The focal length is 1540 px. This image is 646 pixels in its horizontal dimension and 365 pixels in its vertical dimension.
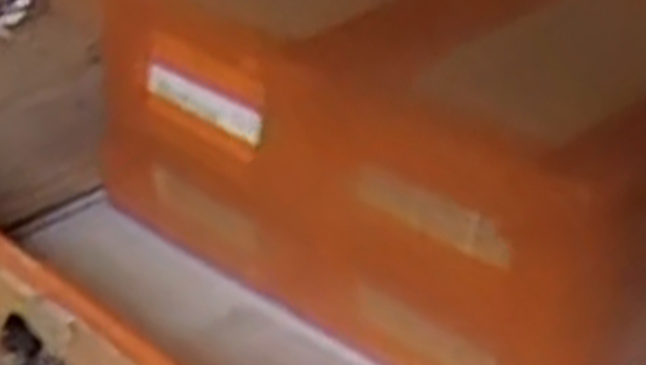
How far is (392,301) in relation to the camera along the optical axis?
0.94 m

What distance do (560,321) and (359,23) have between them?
0.24 m

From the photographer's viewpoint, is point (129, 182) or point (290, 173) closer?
point (290, 173)

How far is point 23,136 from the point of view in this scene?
117.3 centimetres

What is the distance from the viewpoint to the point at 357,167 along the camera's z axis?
945 millimetres

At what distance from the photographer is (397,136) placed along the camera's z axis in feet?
3.13

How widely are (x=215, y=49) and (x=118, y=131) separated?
138 millimetres

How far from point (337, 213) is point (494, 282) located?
0.11 metres

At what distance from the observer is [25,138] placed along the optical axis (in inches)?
46.20

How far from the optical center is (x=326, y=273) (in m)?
0.96

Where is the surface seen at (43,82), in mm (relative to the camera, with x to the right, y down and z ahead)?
(-219, -78, 1206)

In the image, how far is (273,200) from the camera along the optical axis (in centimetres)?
98.2

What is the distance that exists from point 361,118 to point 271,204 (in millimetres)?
86

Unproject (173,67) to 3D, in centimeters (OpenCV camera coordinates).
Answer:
(-9.8, -7.6, 101.3)

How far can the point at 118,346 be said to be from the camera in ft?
2.31

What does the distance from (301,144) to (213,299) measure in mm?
184

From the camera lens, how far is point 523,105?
1.01 m

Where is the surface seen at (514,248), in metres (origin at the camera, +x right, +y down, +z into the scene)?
(0.107, 0.037, 0.865)

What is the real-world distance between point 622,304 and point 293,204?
8.39 inches

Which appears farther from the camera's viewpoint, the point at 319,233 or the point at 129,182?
the point at 129,182
